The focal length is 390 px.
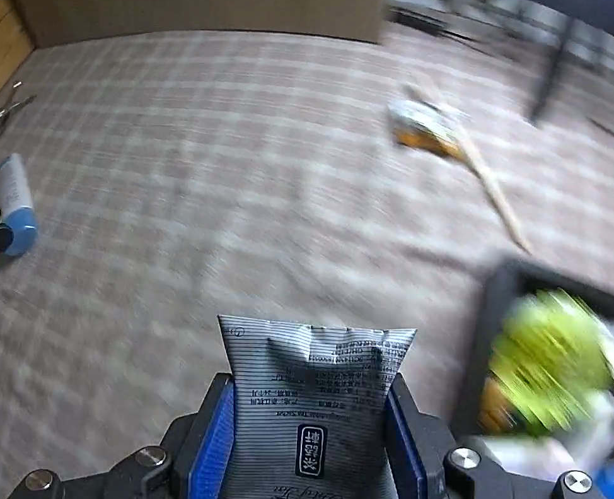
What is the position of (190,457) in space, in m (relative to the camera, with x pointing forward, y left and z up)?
(0.072, 0.025, -0.044)

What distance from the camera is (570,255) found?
25.9cm

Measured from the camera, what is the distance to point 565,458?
14.8 cm

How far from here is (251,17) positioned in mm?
371

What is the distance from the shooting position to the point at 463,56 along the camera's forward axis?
352 millimetres

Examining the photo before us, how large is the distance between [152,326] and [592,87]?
1.702 feet

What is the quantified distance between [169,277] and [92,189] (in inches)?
5.20

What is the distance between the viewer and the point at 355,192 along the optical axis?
294 mm

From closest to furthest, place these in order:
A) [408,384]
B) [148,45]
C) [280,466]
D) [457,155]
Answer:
[280,466]
[408,384]
[457,155]
[148,45]

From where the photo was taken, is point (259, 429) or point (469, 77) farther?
point (469, 77)

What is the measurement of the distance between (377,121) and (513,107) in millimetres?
142

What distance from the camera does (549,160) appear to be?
295 mm

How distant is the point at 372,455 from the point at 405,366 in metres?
0.15

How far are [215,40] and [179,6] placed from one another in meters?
0.07

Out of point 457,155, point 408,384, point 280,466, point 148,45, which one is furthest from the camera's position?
point 148,45

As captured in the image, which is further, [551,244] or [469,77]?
[469,77]

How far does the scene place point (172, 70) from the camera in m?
0.37

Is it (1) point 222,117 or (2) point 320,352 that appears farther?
(1) point 222,117

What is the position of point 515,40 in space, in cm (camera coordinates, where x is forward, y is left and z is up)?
(36.5, -24.7, 25.3)

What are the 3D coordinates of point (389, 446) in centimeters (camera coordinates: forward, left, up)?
(9.3, -2.2, -5.3)

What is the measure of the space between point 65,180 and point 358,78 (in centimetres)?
30.4

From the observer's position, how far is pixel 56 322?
0.27 m

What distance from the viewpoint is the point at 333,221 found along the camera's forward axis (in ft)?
0.94
